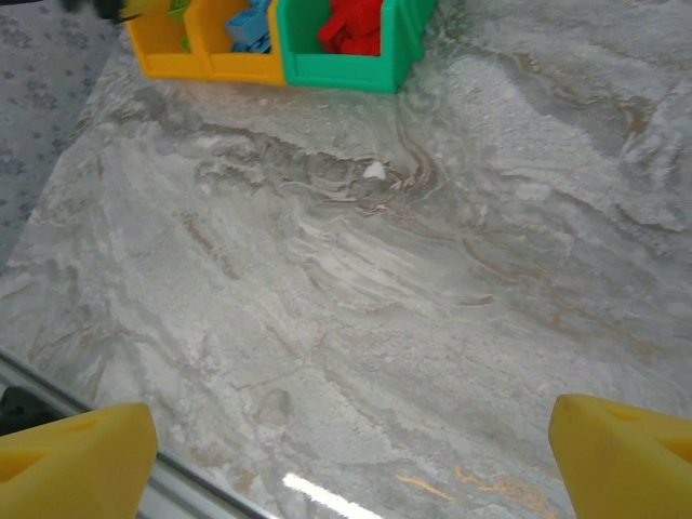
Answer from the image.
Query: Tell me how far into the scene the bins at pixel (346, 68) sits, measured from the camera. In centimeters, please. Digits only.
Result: 37.6
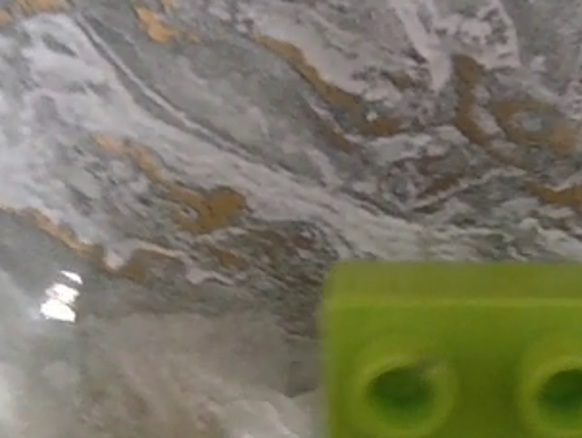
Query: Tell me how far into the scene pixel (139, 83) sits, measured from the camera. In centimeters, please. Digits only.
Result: 7.8
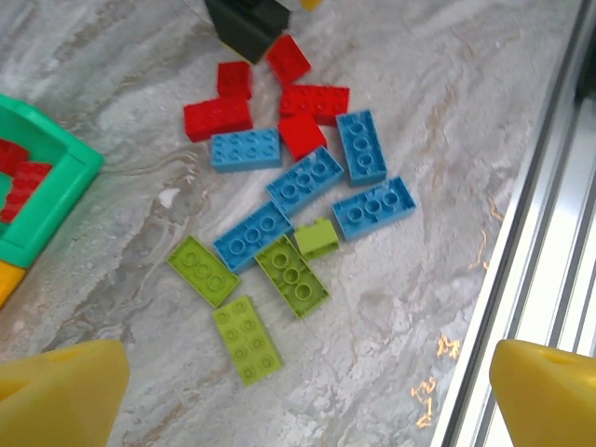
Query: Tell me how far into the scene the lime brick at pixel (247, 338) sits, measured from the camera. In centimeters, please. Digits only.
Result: 28.8
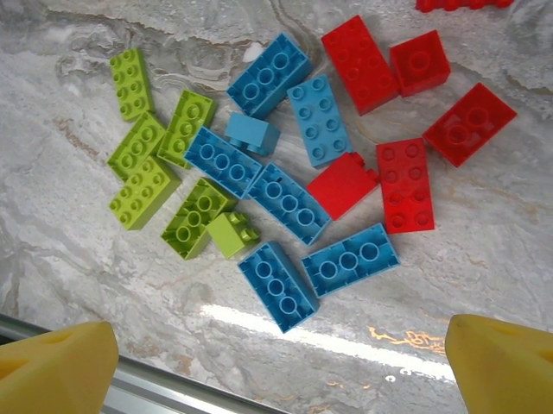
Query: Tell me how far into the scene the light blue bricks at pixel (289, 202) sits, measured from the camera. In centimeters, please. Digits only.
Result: 25.9
